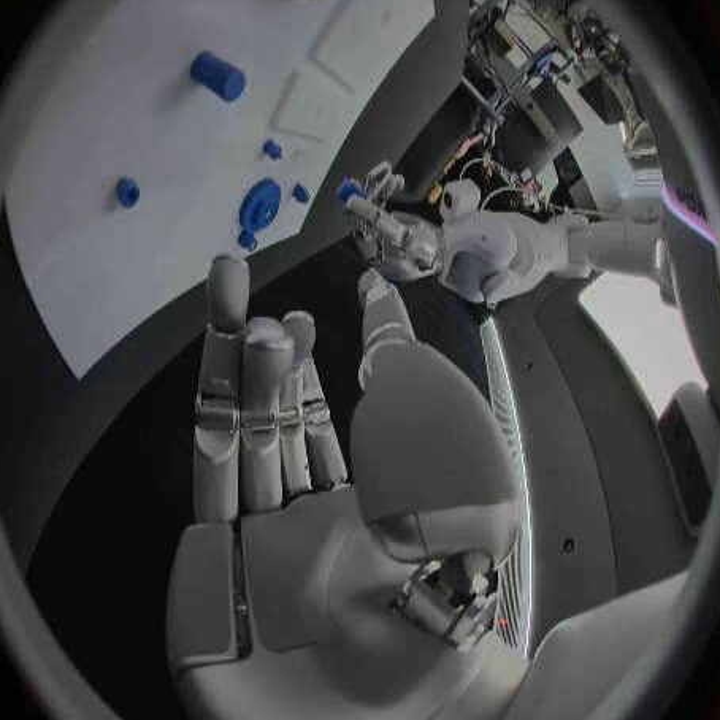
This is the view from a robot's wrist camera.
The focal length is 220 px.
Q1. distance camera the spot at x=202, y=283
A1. 8.9 inches

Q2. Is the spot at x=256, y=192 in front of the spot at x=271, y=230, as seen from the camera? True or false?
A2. true

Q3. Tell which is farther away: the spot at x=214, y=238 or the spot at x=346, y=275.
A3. the spot at x=346, y=275

